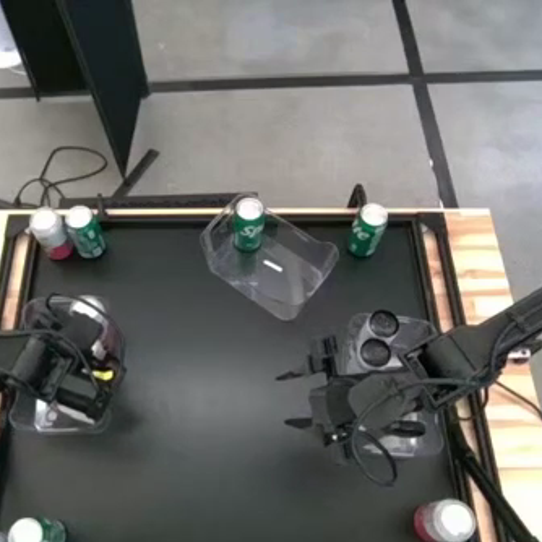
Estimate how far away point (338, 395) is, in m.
0.659
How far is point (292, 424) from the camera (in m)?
0.759
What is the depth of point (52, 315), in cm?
87.8
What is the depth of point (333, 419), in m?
0.647
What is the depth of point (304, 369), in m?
0.734
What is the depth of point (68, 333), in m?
0.830
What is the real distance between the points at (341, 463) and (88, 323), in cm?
43.6
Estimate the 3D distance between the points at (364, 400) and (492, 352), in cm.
17.0
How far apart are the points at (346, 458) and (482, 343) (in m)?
0.232
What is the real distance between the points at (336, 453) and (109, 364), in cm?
38.8
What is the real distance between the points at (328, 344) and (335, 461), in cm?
15.9
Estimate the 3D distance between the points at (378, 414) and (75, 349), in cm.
47.8
